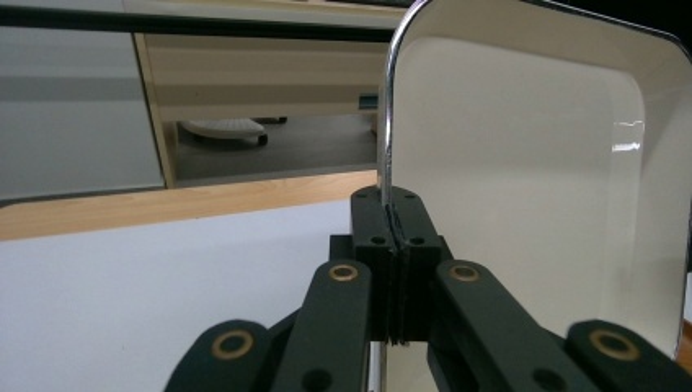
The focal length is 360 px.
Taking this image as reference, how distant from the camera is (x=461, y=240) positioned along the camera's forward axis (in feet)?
0.531

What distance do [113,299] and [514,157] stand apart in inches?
11.49

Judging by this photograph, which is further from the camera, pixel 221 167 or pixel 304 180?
pixel 221 167

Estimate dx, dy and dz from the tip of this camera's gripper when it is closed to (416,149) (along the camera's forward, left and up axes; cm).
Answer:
(4.5, -2.2, 2.8)

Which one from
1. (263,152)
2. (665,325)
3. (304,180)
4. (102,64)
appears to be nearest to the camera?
(665,325)

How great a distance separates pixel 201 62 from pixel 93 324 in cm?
113.0

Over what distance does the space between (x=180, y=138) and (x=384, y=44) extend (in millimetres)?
1144

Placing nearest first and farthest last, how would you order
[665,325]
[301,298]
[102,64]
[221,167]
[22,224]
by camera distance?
[665,325], [301,298], [22,224], [102,64], [221,167]

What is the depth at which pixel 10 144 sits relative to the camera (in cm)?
109.5

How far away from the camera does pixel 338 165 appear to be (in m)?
1.768

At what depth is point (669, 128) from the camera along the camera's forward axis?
0.188m

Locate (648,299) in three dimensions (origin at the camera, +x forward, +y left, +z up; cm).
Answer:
(18.9, -16.2, -5.6)

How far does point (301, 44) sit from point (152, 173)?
0.721 meters

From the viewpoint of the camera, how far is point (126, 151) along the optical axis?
48.04 inches

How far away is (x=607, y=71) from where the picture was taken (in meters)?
0.190

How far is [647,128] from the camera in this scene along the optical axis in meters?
0.194

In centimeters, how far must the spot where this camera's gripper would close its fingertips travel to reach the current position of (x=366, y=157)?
177.3

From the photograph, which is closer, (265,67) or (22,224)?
(22,224)

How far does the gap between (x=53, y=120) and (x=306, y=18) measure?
2.803ft

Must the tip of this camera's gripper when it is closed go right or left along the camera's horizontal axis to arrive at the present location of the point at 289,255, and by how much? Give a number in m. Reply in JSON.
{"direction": "left", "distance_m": 0.062}

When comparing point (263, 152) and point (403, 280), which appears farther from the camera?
point (263, 152)

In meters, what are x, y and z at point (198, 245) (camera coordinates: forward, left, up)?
(0.324, 0.136, -0.046)

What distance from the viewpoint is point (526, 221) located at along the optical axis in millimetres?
175

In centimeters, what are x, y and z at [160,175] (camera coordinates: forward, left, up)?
(131.9, 69.6, 7.6)

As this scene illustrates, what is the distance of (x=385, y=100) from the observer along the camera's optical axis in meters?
0.110

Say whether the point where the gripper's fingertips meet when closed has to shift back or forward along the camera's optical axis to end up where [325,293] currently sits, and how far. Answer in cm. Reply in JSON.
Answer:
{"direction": "back", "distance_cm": 4.8}

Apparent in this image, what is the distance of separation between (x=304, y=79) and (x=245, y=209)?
40.69 inches
